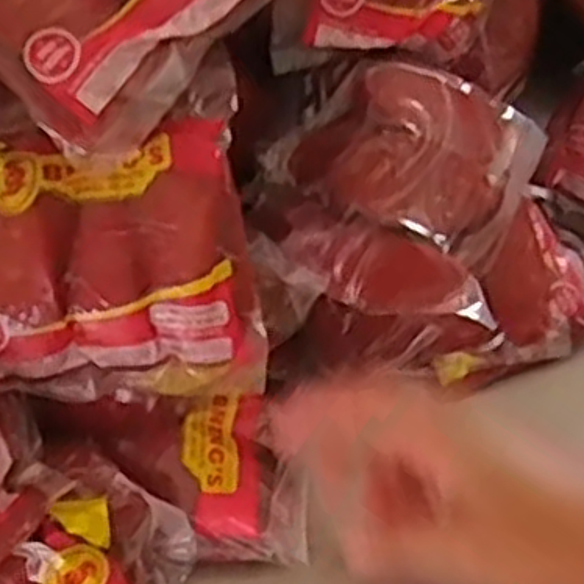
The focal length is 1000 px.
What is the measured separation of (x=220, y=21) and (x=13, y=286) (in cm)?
13.7

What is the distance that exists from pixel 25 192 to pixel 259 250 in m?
0.109

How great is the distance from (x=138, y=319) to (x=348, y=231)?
0.104 m

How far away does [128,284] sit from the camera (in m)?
0.417

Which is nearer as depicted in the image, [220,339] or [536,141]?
[220,339]

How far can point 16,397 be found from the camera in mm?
445

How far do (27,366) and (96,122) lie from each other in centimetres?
11.1

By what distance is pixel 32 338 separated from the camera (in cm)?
42.6

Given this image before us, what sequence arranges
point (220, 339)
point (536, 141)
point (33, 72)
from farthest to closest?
point (536, 141) → point (220, 339) → point (33, 72)

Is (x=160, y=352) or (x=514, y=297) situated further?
(x=514, y=297)

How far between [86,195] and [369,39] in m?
0.158

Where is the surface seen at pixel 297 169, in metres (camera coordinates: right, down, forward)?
(0.003, -0.057, 0.476)

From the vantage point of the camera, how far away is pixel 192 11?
40.1 centimetres

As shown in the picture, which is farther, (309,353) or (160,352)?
(309,353)

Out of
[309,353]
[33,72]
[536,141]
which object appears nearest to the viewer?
[33,72]

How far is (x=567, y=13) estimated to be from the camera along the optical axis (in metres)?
0.653

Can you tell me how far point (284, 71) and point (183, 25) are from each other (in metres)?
0.090

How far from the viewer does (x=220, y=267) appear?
0.422m

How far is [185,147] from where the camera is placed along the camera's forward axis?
420 millimetres

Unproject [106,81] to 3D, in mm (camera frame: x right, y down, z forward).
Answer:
(-70, -79, 391)

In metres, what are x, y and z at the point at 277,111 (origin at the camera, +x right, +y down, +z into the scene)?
(-0.007, -0.086, 0.486)

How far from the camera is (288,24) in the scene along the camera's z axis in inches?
18.63

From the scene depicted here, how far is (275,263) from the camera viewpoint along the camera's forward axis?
1.519 feet
